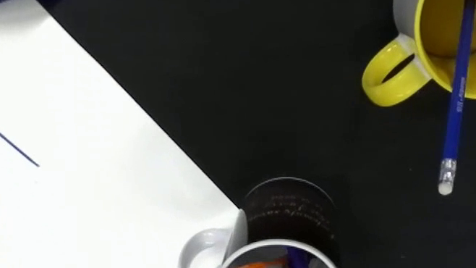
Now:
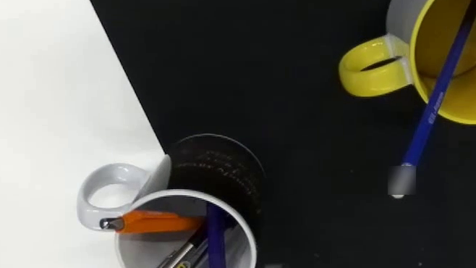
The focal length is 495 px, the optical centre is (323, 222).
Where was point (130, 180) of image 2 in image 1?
[216, 242]
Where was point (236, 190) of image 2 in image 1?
[305, 225]
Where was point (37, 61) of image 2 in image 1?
[113, 167]
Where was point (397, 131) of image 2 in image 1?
[441, 117]
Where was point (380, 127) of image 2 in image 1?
[423, 119]
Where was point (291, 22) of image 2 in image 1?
[308, 56]
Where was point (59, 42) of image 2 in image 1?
[125, 145]
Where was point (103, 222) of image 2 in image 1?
out of view
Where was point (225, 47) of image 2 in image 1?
[258, 99]
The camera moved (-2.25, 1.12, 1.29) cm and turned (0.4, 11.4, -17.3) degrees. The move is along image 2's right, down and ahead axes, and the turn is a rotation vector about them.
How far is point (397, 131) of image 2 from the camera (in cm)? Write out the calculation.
Same point in image 1: (441, 117)
Lens distortion: small
Without the rotation = (441, 117) rotated by (-0.4, -11.4, 17.3) degrees = (366, 148)
Shift in x = 366 − 397 = -31 px
Pixels from centre = 366 − 323 = 43 px
Depth = (focal length × move right − pixels from centre × move ahead) ÷ shift = (495 × (-2.25) − 43 × 1.29) ÷ (-31) = (-1113.75 − 55.47) ÷ (-31) = -1169.22 ÷ (-31) = 37.7 cm
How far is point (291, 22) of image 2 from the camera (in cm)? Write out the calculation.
Same point in image 1: (308, 56)
Lens distortion: small
Without the rotation = (308, 56) rotated by (-0.4, -11.4, 17.3) degrees = (260, 45)
Shift in x = 260 − 291 = -31 px
Pixels from centre = 260 − 323 = -63 px
Depth = (focal length × move right − pixels from centre × move ahead) ÷ shift = (495 × (-2.25) − (-63) × 1.29) ÷ (-31) = (-1113.75 − (-81.27)) ÷ (-31) = -1032.48 ÷ (-31) = 33.3 cm
